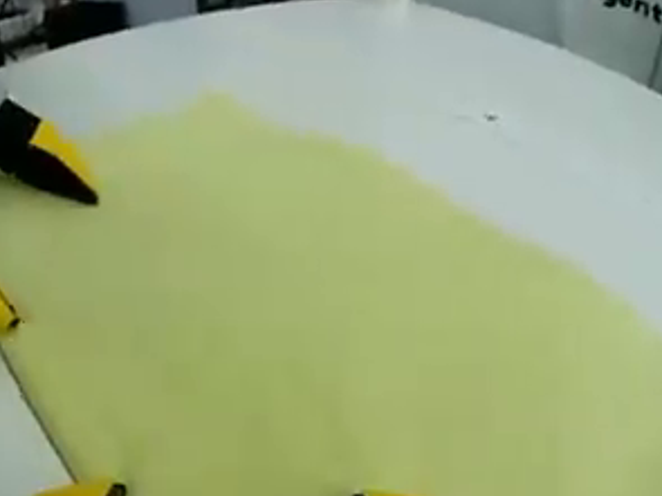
delta depth the spot at (151, 14) vs the spot at (203, 481)?
190.5 cm
delta depth the spot at (593, 34) vs the spot at (582, 295)?
178.9 cm
delta depth the spot at (535, 182) vs the spot at (429, 216)?
5.9 cm
How far does the camera sit from the spot at (212, 234)?
20.6 cm
Tell me the distance between the spot at (203, 481) and the spot at (582, 295).
18.3 cm
